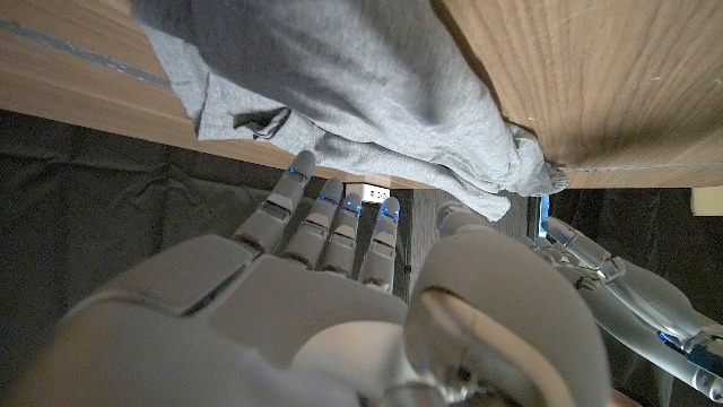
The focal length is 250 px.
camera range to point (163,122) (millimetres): 301
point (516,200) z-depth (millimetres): 1656
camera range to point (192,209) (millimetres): 437
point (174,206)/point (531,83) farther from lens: point (174,206)
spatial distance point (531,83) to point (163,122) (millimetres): 374
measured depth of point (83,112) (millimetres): 284
